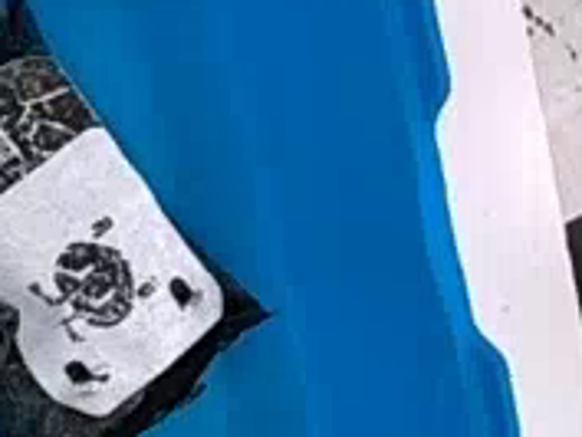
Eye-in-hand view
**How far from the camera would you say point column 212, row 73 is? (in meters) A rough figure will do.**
0.26

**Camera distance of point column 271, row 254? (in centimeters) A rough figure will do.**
27

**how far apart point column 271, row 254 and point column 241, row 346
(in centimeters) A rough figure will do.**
4

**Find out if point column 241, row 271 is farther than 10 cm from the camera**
Yep.

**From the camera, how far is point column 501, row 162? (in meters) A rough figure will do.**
0.38

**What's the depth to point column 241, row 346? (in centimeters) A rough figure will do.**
27

